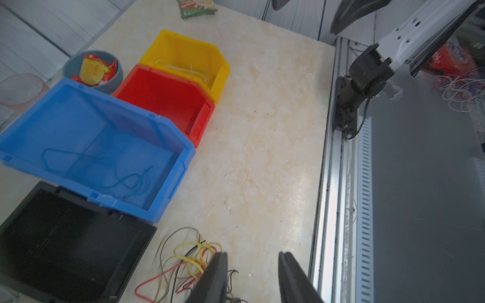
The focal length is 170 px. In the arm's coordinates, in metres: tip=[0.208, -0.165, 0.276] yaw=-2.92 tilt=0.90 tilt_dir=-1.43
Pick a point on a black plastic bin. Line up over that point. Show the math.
Black plastic bin: at (73, 246)
Spot straight below the gripper: (234, 247)
Gap right in the picture ≈ -0.284 m
Gap up in the picture ≈ 0.004 m
Picture right, in the arm's axes = (cos(yaw), sin(yaw)) = (cos(-2.92), sin(-2.92)) = (-0.976, -0.220)
Picture up, in the arm's axes = (-sin(yaw), cos(yaw)) = (0.220, -0.976)
Move = gap right · picture right + gap up · picture up = -0.284 · (-0.976, -0.220) + 0.004 · (0.220, -0.976) = (0.278, 0.059) m
Goal = tip + move = (0.208, -0.165) + (0.278, 0.059) = (0.486, -0.106) m
Distance to move = √(0.278² + 0.059²) = 0.284 m
Already lined up (within 0.02 m)? 0.284 ≥ 0.02, so no
